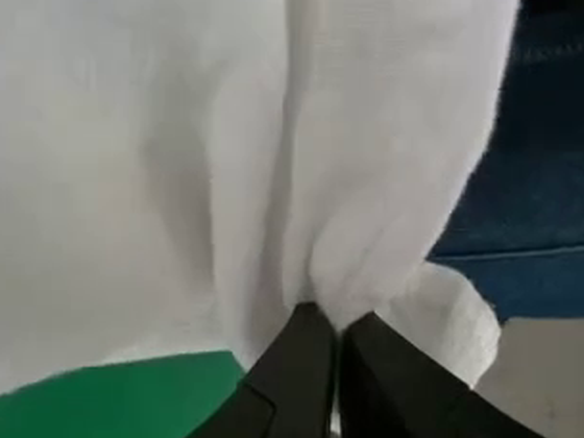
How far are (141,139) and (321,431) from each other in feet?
0.262

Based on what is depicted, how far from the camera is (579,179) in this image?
0.973ft

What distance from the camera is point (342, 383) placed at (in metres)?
0.090

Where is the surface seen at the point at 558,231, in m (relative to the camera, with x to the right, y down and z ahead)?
(0.123, 0.006, 0.296)

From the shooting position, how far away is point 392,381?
75 mm

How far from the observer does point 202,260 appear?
0.432ft

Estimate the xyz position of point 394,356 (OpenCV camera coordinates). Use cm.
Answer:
(1.4, 1.8, 8.4)

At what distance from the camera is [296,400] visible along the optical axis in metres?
0.070

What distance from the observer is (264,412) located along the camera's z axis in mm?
67

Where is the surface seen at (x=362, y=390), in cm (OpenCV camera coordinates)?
(0.9, 2.2, 8.1)

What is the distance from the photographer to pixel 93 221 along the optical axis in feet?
0.418

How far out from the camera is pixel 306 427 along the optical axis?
6.4cm

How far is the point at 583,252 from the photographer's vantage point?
300mm
